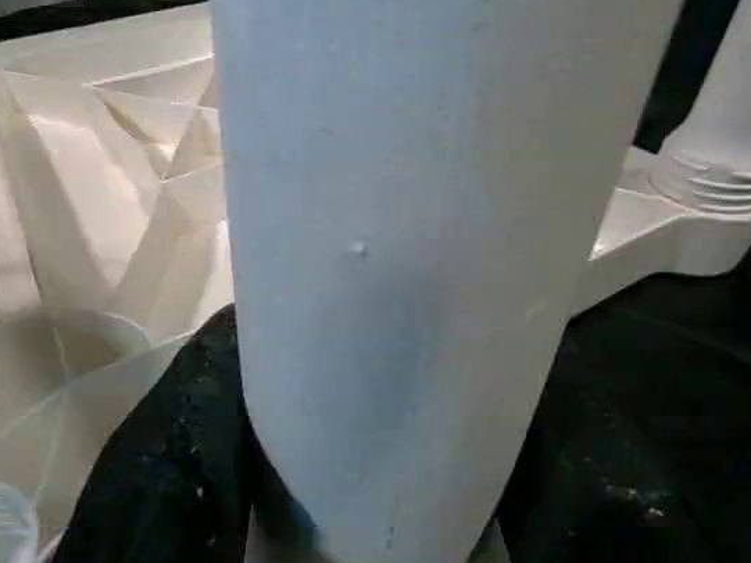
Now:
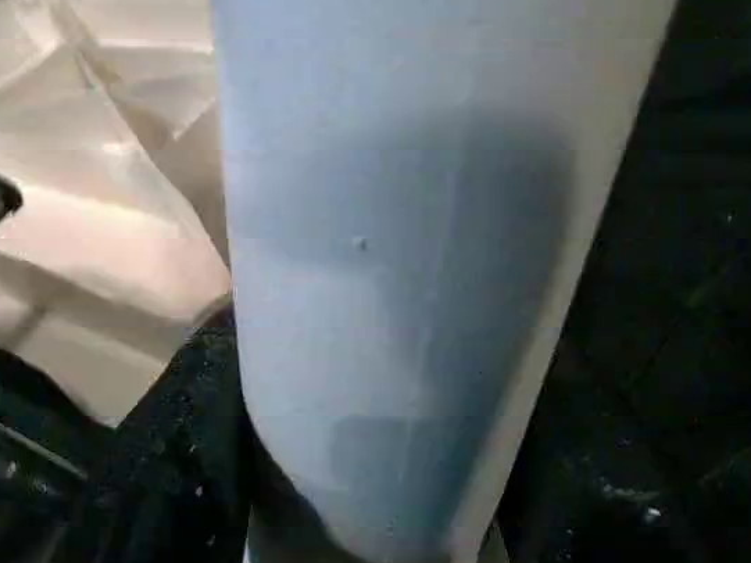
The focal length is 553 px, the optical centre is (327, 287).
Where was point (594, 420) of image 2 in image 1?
on the gripper
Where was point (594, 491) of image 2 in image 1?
on the gripper
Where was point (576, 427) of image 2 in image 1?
on the gripper
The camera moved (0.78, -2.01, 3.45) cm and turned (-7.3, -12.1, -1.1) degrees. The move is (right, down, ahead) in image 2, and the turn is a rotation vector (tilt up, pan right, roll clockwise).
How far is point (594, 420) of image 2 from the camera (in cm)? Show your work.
Match in image 1: it moves with the camera, so can't triangulate
Depth ≈ 6.6 cm
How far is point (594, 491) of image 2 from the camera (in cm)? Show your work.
Match in image 1: it moves with the camera, so can't triangulate
Depth ≈ 6.0 cm
